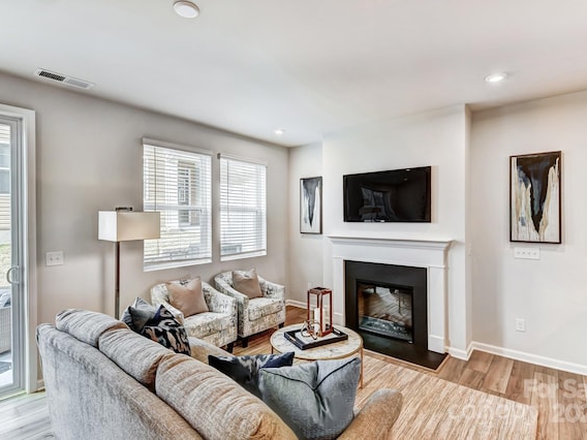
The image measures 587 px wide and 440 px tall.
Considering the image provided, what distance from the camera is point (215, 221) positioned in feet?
13.6

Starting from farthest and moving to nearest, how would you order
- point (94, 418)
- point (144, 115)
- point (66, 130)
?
point (144, 115)
point (66, 130)
point (94, 418)

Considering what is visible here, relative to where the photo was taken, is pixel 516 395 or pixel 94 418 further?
pixel 516 395

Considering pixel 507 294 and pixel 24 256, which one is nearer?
pixel 24 256

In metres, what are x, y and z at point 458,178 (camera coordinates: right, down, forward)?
(1.68, -0.43, 3.24)

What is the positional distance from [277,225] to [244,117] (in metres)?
1.92

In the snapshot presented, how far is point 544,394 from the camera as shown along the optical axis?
2.59 m

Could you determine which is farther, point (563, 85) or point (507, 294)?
point (507, 294)

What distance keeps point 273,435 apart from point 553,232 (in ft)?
10.8

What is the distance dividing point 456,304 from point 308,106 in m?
2.52

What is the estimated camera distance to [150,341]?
5.03 feet

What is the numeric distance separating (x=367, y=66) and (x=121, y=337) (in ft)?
7.87

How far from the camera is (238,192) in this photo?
4.49 m

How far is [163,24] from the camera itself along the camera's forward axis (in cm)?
192

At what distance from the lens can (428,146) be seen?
343 centimetres

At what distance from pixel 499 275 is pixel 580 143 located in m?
1.42

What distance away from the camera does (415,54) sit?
2.24 meters

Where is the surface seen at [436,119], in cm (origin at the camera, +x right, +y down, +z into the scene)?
(151, -106, 336)

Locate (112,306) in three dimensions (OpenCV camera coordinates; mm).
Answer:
(-1756, 836, 3157)

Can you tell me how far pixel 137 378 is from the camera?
132cm

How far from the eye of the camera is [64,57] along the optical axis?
233cm

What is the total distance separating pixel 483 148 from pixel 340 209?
67.4 inches

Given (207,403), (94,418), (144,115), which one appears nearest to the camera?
(207,403)
